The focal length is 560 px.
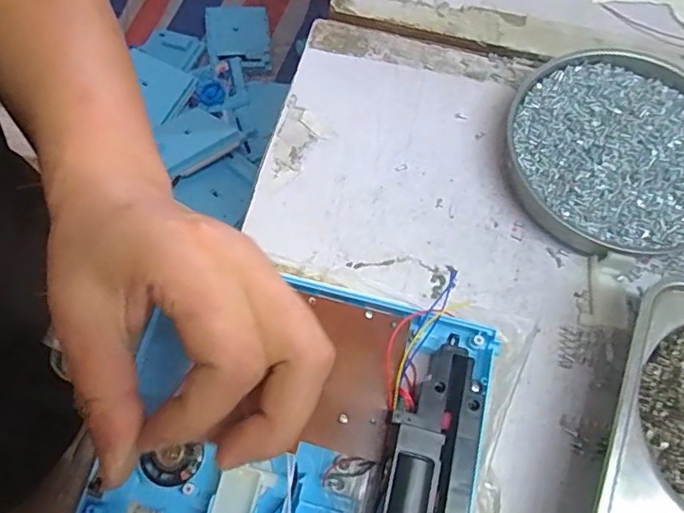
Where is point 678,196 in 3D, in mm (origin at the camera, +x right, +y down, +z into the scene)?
(195, -35, 335)

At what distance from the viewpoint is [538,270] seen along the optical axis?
1.091ft

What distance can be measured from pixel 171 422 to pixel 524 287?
226mm

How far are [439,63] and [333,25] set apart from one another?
7.8 cm

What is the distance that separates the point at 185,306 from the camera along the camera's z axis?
17.0cm

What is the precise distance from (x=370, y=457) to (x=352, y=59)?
0.261m

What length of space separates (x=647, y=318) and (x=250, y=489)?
0.205 metres

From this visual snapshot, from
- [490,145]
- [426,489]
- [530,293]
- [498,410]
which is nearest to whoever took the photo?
[426,489]

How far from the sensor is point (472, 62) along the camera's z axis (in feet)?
1.268

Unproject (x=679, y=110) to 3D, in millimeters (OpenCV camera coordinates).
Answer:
(208, -91, 356)

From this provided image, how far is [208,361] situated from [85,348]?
1.90 inches

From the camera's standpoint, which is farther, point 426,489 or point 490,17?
point 490,17

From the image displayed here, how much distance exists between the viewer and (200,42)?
116.7 cm

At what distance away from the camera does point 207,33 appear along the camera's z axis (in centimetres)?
116.6

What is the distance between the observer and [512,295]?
1.068 feet

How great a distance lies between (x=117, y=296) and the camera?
7.26 inches

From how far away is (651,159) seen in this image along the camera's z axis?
34.8cm

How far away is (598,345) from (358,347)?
0.140m

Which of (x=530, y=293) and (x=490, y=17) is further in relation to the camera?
(x=490, y=17)

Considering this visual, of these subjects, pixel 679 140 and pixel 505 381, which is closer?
pixel 505 381

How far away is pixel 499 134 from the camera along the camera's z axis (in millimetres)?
362

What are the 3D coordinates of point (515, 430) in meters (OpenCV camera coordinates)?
(0.091, 0.092, 0.300)

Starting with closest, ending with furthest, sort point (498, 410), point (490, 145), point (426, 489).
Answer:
point (426, 489), point (498, 410), point (490, 145)
